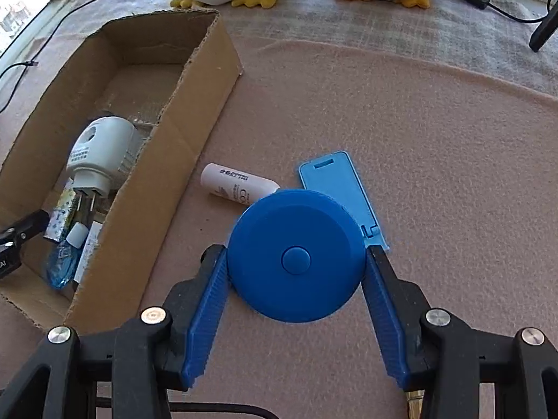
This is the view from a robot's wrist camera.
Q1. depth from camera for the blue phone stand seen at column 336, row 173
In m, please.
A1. about 0.22 m

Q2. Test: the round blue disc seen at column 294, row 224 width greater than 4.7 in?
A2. no

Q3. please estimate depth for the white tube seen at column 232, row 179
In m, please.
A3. about 0.21 m

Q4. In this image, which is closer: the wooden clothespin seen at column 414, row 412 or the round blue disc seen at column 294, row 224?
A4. the round blue disc

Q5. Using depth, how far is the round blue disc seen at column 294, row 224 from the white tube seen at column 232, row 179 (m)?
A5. about 0.11 m

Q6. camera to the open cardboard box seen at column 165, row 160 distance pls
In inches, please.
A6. about 8 in

